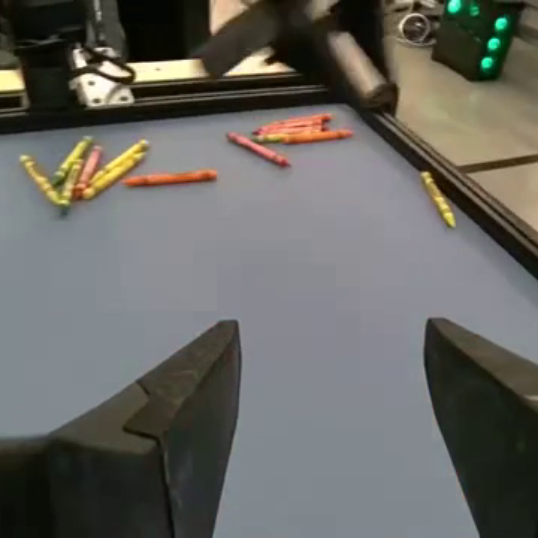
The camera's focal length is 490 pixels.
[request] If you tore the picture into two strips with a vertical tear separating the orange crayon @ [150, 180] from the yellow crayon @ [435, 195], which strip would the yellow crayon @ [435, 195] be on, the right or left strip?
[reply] right
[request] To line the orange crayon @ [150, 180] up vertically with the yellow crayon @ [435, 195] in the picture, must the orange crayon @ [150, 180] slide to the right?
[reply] yes
